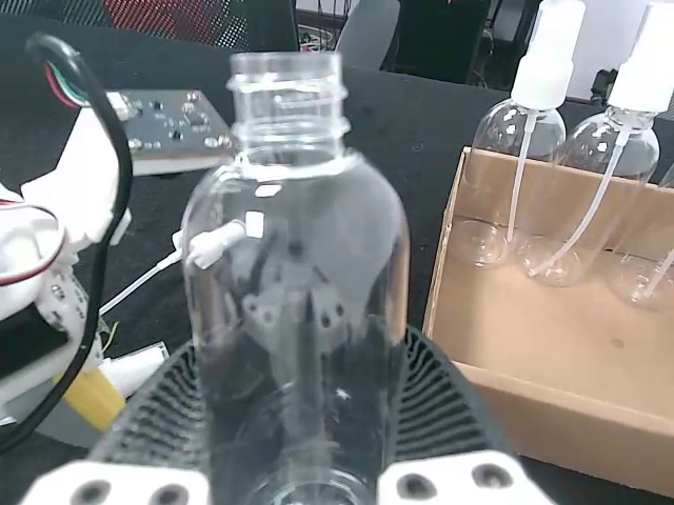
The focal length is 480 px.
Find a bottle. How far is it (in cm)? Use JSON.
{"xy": [522, 126], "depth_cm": 24.5}
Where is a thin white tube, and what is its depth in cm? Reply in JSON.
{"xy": [623, 136], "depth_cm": 23.8}
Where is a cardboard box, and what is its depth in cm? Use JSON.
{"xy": [570, 365], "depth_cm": 24.4}
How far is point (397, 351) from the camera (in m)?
0.14
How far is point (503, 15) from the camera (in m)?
1.83
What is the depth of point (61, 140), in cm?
35.9
